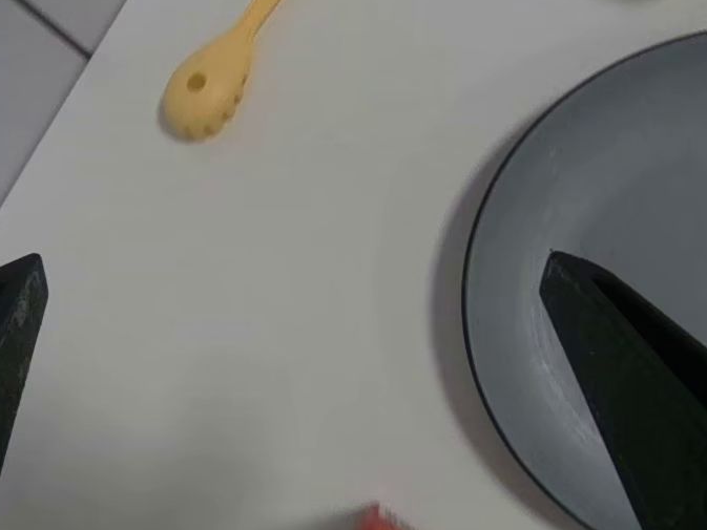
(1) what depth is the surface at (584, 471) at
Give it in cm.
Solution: 30.4 centimeters.
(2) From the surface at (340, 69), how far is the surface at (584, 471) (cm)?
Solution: Straight line: 21.8 centimeters.
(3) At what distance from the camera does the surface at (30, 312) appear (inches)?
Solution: 4.0 inches, roughly.
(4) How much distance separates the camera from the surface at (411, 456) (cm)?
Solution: It's about 32.6 centimeters away.
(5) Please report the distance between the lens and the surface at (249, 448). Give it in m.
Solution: Its depth is about 0.337 meters.
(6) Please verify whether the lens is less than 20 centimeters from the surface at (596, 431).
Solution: no
